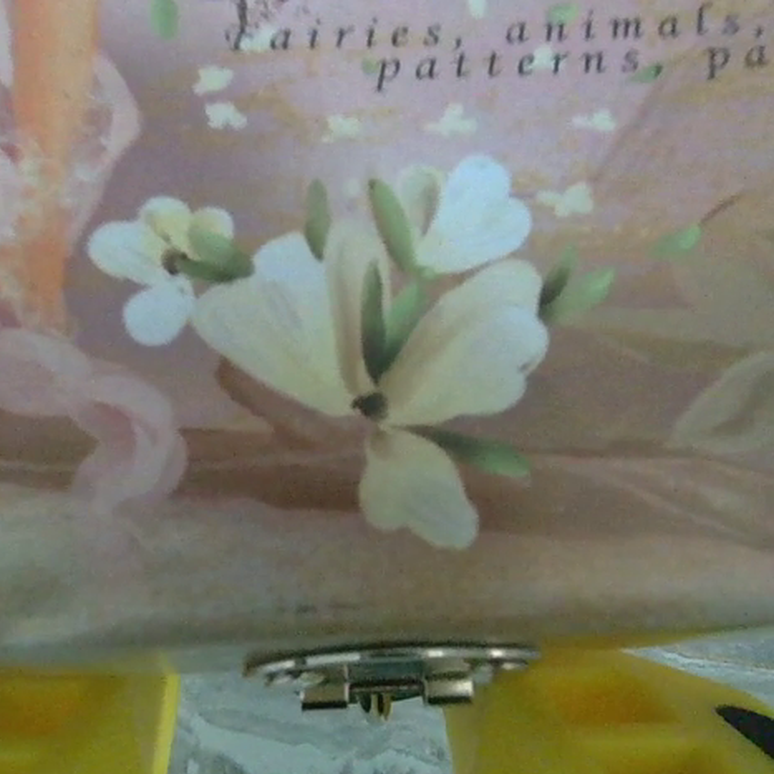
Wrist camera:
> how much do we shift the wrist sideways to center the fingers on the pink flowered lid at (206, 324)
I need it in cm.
left 1.0
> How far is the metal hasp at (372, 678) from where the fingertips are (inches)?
1.1
